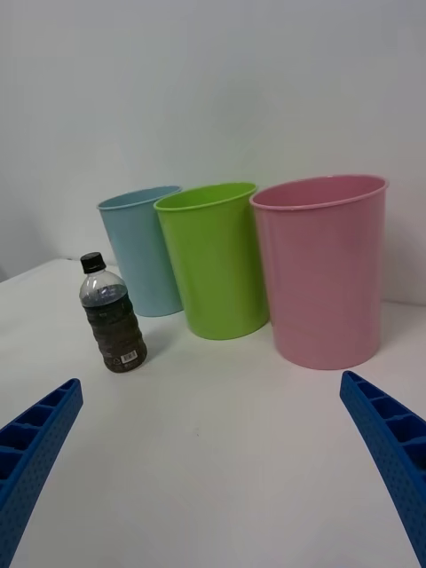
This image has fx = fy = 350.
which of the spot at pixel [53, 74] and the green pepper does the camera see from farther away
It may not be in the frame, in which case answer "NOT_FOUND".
NOT_FOUND
the depth at the bottle? It may not be in the frame, in which case answer "NOT_FOUND".
Around 49.5 centimetres.
How far away from the viewer does the spot at pixel [139, 248] sit?
62.4 centimetres or so.
